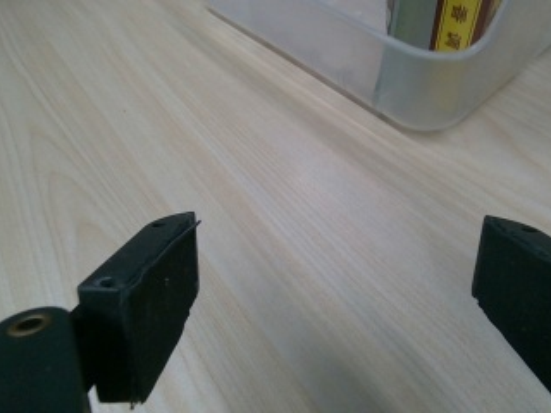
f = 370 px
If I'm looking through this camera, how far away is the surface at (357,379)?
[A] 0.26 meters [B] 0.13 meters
[B] 0.13 meters

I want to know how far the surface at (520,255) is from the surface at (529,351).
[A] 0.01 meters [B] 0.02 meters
[B] 0.02 meters

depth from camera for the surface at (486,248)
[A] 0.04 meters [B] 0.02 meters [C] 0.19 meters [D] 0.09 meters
[D] 0.09 meters

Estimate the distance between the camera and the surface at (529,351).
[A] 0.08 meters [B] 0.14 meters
[A] 0.08 meters

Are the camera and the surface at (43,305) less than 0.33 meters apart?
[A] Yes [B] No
[A] Yes

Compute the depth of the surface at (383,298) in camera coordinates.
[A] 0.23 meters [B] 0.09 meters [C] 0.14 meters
[C] 0.14 meters

